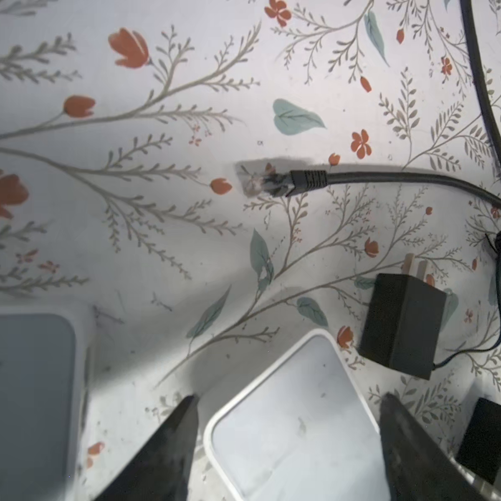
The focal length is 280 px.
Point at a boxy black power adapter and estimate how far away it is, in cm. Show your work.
Location: (406, 307)
Edge pixels: (392, 368), (420, 263)
Size in pixels = sqrt((420 - 392)**2 + (368 - 263)**2) = 109 px
Real size ~ 6.5 cm
Distance from the camera = focal length * real size / size in pixels = 280 * 6.5 / 109 = 16.7 cm
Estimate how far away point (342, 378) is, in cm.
13.5
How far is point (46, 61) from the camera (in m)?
0.11
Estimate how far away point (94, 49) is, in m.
0.12
